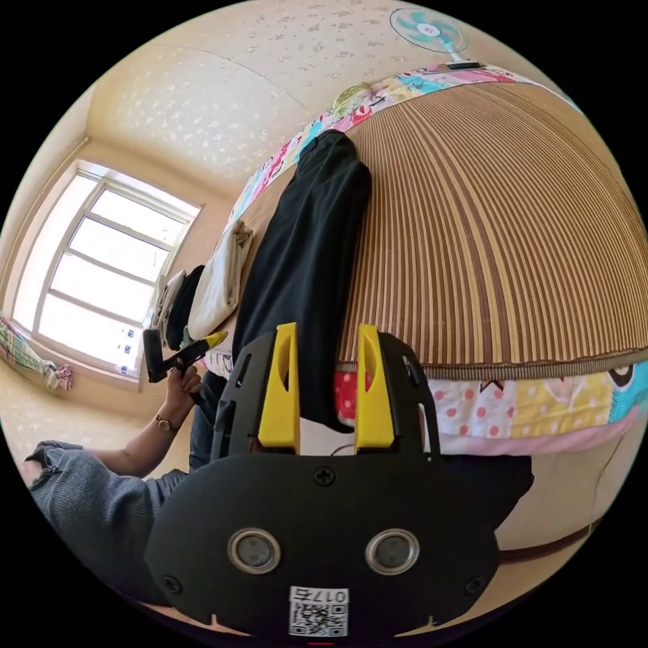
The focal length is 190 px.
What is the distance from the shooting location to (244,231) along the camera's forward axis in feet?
1.73

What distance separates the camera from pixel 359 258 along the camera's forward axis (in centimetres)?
22.4

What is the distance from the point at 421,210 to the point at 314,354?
211 millimetres

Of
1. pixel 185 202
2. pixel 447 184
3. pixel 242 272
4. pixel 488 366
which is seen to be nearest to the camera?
pixel 488 366

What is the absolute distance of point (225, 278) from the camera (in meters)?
0.45

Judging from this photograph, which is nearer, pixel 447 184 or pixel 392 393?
pixel 392 393

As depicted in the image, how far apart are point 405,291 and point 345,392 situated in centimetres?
12.1

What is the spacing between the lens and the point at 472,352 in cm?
12.1

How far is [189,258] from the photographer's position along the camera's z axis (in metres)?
1.37

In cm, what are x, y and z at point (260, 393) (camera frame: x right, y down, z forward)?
(-2.7, 2.6, 7.4)

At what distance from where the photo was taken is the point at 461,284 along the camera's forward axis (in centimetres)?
13.7

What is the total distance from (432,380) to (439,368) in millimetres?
12

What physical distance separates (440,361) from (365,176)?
29.9 centimetres

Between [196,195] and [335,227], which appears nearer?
[335,227]

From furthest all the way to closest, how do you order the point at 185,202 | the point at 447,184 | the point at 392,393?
the point at 185,202, the point at 447,184, the point at 392,393

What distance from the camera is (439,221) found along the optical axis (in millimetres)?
161

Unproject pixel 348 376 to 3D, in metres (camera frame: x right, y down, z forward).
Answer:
(0.026, 0.048, 0.193)

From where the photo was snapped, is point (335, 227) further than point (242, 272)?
No

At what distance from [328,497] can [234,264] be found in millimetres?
572

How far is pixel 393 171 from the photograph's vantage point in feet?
0.73

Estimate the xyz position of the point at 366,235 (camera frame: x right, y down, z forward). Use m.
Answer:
(0.056, -0.126, 0.227)

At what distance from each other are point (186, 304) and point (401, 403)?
873 millimetres

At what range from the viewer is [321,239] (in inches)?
8.87
